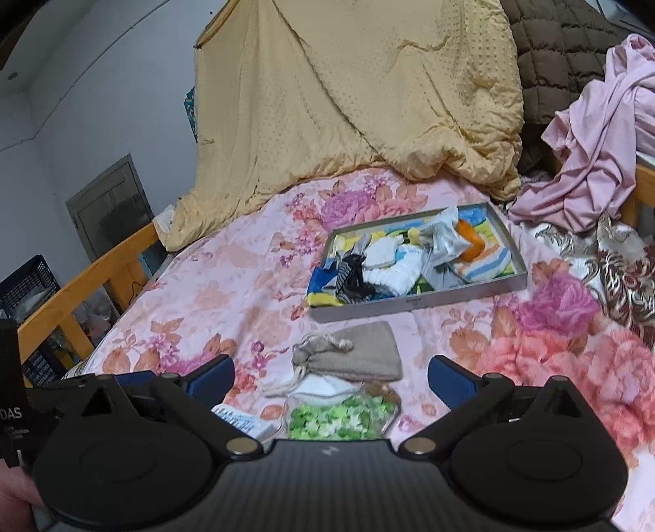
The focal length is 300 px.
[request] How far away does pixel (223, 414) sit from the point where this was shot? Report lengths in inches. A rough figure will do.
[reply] ~13 in
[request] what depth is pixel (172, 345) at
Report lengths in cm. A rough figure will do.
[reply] ~46 cm
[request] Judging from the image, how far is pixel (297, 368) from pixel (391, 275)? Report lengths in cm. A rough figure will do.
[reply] ~22 cm
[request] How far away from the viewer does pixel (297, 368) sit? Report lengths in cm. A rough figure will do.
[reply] ~39 cm
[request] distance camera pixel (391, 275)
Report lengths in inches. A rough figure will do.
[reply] ~20 in
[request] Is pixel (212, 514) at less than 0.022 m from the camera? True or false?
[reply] false
